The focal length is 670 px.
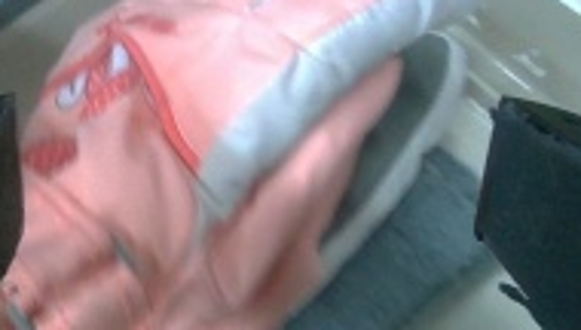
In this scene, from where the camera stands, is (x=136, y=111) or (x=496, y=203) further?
(x=136, y=111)

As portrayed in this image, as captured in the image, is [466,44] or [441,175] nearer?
[441,175]

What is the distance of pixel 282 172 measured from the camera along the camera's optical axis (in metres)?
0.157

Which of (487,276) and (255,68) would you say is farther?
(487,276)

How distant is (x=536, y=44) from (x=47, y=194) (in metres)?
0.186

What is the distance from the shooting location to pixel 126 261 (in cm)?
13.2

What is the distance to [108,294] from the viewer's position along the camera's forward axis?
0.128 m

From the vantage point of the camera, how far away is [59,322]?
0.122m

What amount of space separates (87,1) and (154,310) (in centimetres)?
13.7

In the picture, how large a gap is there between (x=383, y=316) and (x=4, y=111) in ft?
0.561

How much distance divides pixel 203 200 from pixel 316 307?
0.101 metres

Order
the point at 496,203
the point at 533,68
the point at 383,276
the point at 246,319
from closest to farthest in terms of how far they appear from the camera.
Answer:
the point at 496,203 < the point at 246,319 < the point at 383,276 < the point at 533,68

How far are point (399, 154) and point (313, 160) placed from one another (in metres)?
0.063

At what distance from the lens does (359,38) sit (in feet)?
0.527

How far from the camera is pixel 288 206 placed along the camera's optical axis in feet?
0.519

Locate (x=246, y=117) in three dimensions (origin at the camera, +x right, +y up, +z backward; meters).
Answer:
(-0.010, 0.011, -0.148)

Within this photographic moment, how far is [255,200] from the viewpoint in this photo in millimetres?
155

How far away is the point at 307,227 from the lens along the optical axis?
0.553 ft

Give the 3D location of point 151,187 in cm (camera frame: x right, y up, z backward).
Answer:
(-2.9, -0.5, -13.8)

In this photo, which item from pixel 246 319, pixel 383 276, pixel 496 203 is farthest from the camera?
pixel 383 276

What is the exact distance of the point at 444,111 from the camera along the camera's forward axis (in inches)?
8.82

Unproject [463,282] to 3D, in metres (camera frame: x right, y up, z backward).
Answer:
(0.056, -0.039, -0.236)
